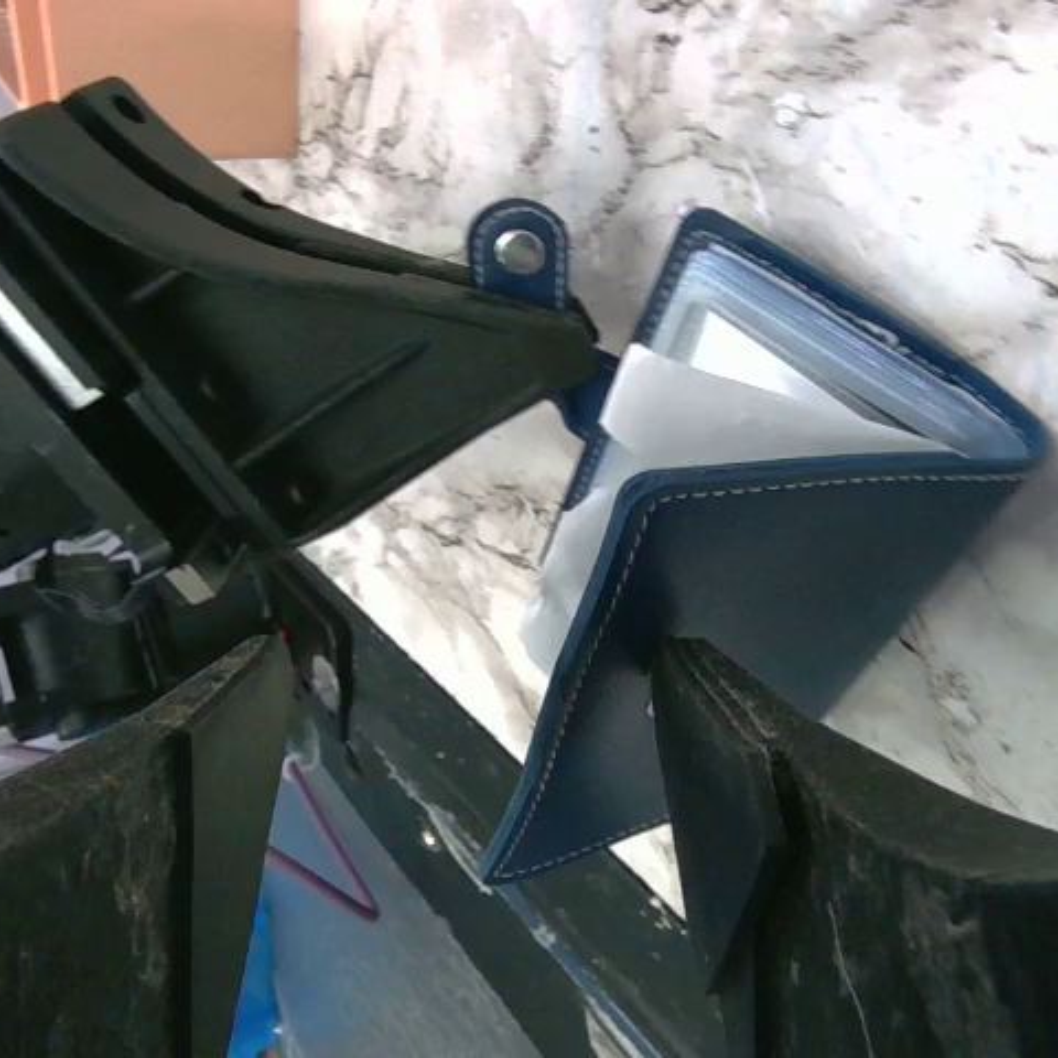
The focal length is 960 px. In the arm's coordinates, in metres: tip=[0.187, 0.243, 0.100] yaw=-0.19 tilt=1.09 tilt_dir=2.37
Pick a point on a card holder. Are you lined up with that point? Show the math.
Card holder: pixel (774, 552)
Going straight down, the gripper lands at: (853, 540)
Offset right in the image ≈ 0.024 m (measured in the arm's xy plane; from this camera angle, the point appears left of the landing spot)
Offset up in the image ≈ 0.017 m
Image right, in the arm's axes = (cos(yaw), sin(yaw)) = (cos(-0.19), sin(-0.19)) = (0.982, -0.189)
Image up, in the arm's axes = (-sin(yaw), cos(yaw)) = (0.189, 0.982)
Move = offset right × image right + offset up × image up = 0.024 × (0.982, -0.189) + 0.017 × (0.189, 0.982) = (0.027, 0.012) m
Target = tip + move = (0.187, 0.243) + (0.027, 0.012) = (0.214, 0.255) m
Distance to move = √(0.027² + 0.012²) = 0.030 m
Lined up (within 0.02 m)? 0.030 ≥ 0.02, so no
